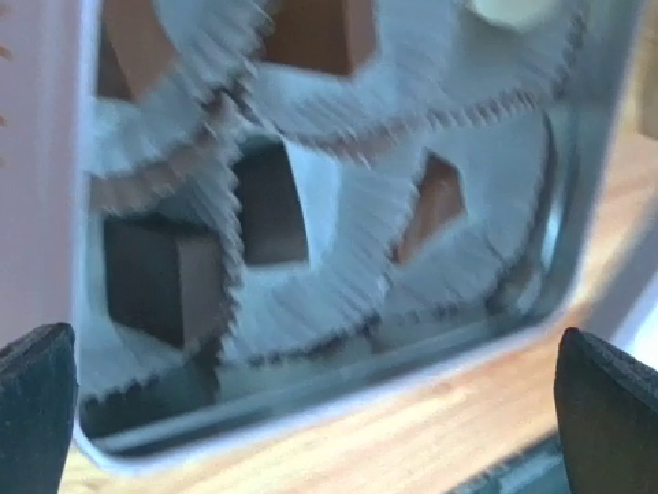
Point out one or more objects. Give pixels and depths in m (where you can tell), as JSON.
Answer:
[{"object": "chocolate", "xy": [319, 25]}, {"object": "tin", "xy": [8, 45], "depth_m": 0.160}]

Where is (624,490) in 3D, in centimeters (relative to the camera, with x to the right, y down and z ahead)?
(3.8, 3.1, 11.4)

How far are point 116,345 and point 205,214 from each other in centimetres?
3.5

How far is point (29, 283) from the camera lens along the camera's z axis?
0.173 meters

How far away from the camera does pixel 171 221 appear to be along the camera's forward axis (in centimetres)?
19.7

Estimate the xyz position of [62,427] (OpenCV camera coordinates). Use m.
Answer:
(-0.042, 0.028, 0.139)

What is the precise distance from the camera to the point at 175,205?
19.6 centimetres

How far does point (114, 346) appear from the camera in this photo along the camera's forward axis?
19.7cm

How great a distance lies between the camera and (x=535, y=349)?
40.5 centimetres

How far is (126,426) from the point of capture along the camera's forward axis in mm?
194

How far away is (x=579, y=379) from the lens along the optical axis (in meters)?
0.133

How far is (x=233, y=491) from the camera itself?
0.946 ft
